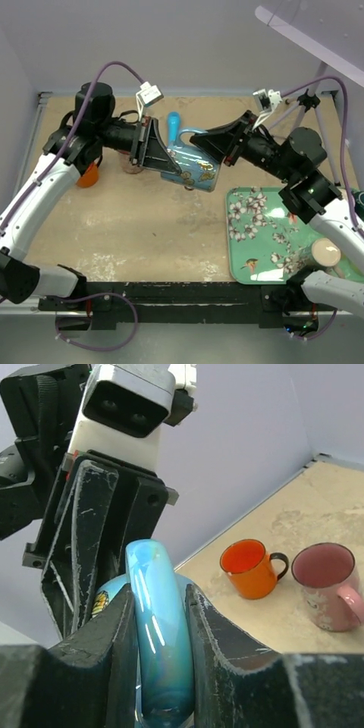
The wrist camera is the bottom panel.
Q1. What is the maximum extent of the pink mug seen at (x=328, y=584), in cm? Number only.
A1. 13.8

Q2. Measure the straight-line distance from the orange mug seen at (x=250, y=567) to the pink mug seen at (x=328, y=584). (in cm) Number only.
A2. 15.7

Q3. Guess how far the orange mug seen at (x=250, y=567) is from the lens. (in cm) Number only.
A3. 58.5

